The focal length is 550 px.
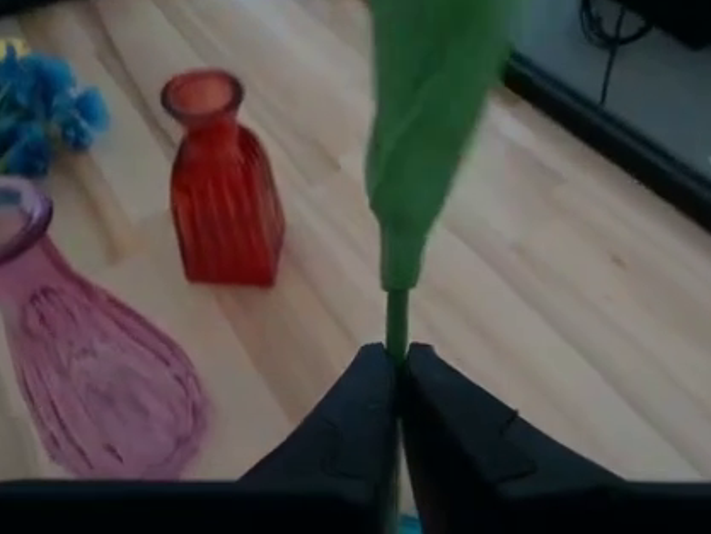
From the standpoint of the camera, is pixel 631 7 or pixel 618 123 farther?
pixel 631 7

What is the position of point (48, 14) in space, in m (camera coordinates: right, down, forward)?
(-0.273, -0.224, 0.485)

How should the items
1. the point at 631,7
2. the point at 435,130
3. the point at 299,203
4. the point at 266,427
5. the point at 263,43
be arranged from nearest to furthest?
1. the point at 435,130
2. the point at 266,427
3. the point at 299,203
4. the point at 263,43
5. the point at 631,7

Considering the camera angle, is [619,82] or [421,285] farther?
[619,82]

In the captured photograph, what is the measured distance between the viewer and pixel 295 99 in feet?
1.364

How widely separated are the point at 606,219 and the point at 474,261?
93 mm

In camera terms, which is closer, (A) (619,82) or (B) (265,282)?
(B) (265,282)

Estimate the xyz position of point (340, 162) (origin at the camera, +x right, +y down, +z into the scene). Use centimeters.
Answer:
(-1.1, -7.0, 37.4)

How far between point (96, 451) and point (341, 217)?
0.189 meters

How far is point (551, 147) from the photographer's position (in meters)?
0.387

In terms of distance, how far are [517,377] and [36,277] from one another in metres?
0.218

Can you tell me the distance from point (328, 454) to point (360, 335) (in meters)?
0.229

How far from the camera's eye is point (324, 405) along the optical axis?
7.7 cm

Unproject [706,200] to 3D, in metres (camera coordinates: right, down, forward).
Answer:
(0.216, -0.041, 0.341)

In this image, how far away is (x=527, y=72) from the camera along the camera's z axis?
41.7 cm

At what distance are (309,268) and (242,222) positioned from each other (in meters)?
0.055

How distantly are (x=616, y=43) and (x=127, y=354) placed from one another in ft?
7.163

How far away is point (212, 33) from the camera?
0.471 metres

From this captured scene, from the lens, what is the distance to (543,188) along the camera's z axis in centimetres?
36.2

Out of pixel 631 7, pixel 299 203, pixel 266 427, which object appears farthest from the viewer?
pixel 631 7

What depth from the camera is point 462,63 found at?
86 millimetres

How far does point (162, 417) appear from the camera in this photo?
0.730ft

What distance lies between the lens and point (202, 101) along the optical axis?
0.240 meters
